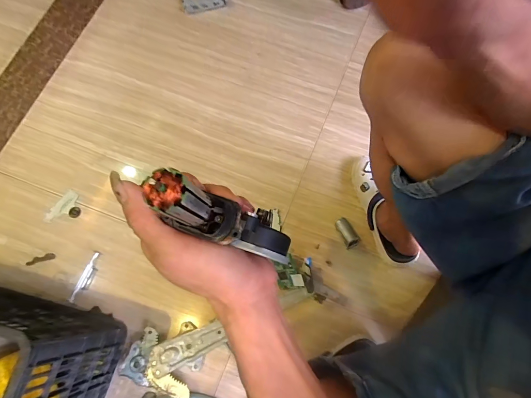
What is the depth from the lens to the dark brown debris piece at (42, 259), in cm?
75.4
